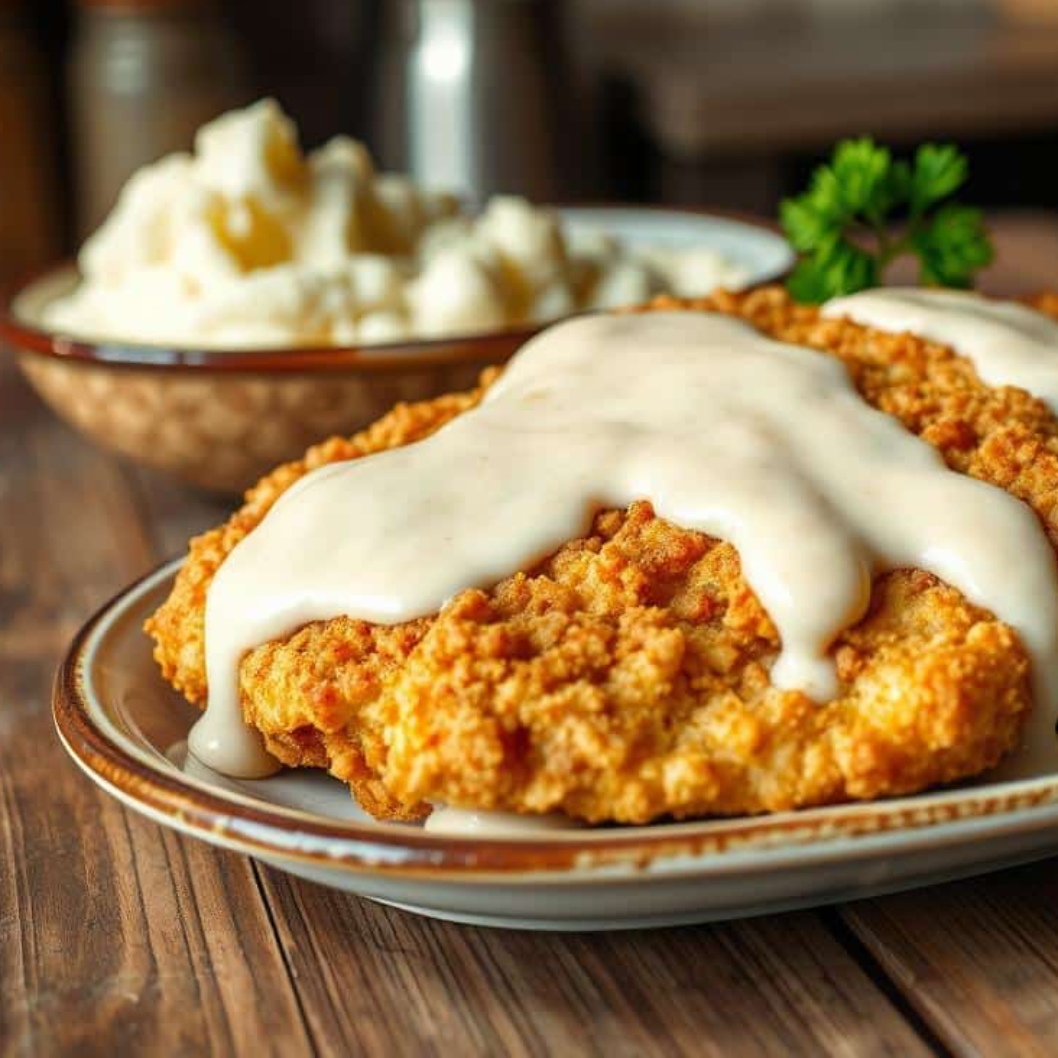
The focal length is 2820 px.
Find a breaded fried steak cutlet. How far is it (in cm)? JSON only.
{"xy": [700, 639], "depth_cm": 43.6}
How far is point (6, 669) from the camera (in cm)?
53.7
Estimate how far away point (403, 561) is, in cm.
43.9
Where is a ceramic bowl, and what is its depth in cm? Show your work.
Location: (294, 382)
Opposite edges: (61, 416), (789, 259)
Span in pixels = sqrt((789 - 61)^2 + (416 - 259)^2) = 745 px
Real span ≈ 14.8 cm
Depth = focal length * real span / span in pixels = 2820 * 14.8 / 745 = 56.0 cm
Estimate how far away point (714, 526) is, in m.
0.445
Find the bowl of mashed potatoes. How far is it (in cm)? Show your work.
Location: (324, 292)
Opposite edges: (5, 340), (779, 234)
Span in pixels = sqrt((779 - 5)^2 + (340 - 234)^2) = 781 px
Real span ≈ 15.9 cm
Depth = focal length * real span / span in pixels = 2820 * 15.9 / 781 = 57.4 cm
